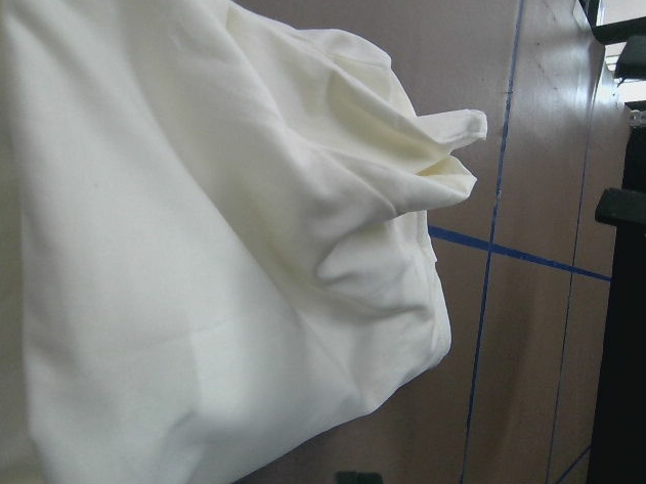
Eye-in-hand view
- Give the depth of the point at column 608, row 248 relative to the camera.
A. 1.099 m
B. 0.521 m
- A
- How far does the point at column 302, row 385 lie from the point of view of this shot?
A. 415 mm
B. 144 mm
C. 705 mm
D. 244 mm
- D
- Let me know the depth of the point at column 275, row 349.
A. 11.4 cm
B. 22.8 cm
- B
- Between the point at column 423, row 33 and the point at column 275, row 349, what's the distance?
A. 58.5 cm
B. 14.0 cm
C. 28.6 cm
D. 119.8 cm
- C
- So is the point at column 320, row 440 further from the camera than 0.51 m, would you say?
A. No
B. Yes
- A
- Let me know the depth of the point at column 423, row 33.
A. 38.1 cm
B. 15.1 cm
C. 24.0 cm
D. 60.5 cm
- A
